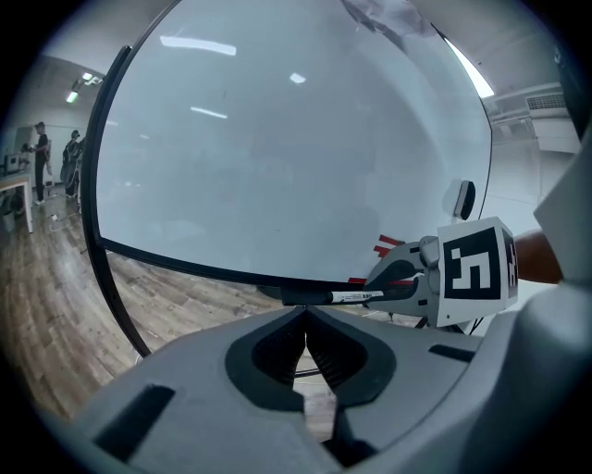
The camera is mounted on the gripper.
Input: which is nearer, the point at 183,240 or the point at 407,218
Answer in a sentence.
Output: It looks like the point at 183,240 is nearer.
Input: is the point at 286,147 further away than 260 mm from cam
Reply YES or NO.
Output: NO
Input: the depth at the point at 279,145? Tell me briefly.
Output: Looks like 142 mm.
